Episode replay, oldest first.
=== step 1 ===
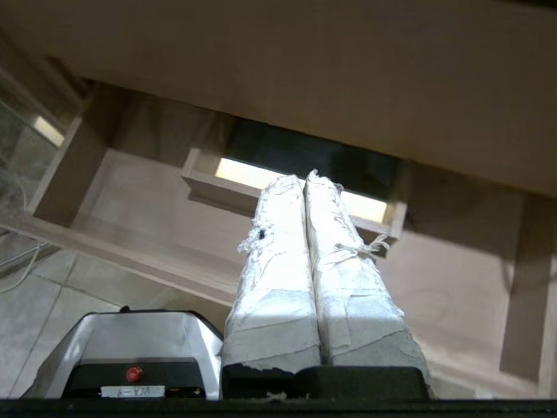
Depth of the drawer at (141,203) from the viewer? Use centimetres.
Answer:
82.1 cm.
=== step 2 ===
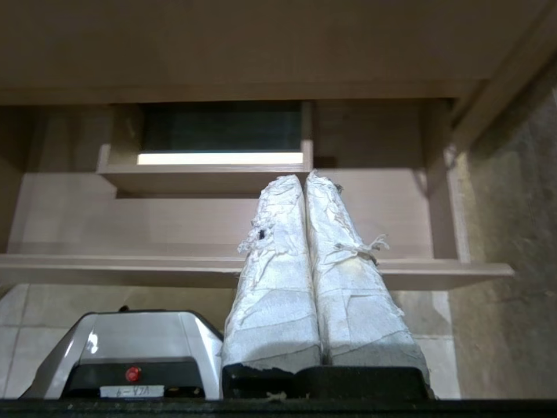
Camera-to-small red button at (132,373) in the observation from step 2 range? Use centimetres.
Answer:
72.3 cm.
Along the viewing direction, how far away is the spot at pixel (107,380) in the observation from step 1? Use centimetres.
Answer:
72.7 cm.
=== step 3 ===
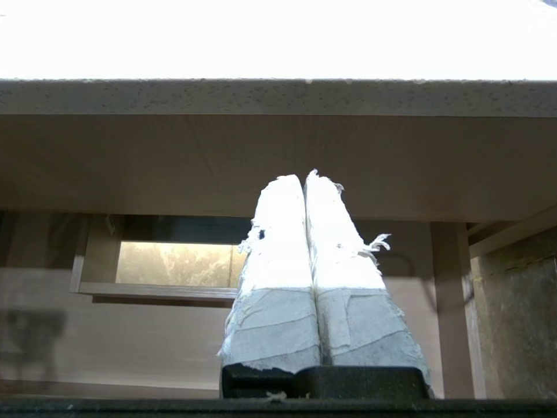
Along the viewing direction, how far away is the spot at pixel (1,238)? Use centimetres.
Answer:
77.3 cm.
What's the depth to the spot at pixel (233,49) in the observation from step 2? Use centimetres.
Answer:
56.3 cm.
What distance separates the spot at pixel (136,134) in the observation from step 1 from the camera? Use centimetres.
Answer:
86.6 cm.
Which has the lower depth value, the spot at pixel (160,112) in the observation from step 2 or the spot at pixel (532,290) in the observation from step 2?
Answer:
The spot at pixel (532,290) in the observation from step 2.
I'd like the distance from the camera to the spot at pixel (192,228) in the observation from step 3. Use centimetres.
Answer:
82.3 cm.
